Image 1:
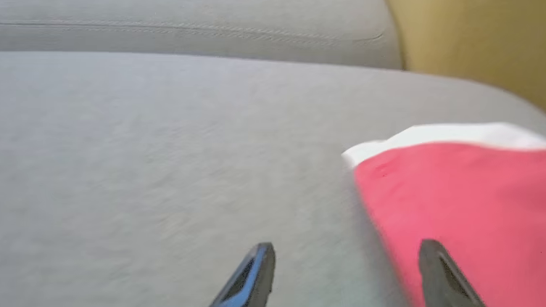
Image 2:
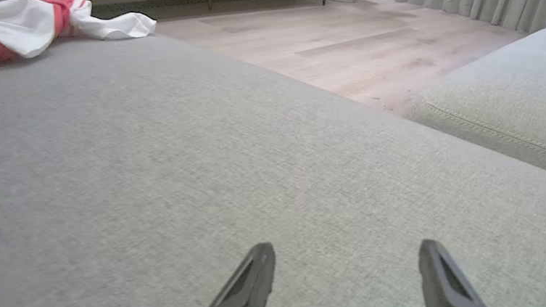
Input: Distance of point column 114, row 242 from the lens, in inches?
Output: 6.8 inches
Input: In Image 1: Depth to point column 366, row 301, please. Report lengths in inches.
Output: 5.4 inches
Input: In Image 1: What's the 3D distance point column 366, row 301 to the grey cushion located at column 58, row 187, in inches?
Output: 6.0 inches
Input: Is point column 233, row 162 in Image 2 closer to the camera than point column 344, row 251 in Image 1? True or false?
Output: false
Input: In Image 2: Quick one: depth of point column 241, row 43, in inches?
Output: 77.4 inches
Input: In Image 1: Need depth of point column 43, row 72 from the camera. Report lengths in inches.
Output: 11.2 inches
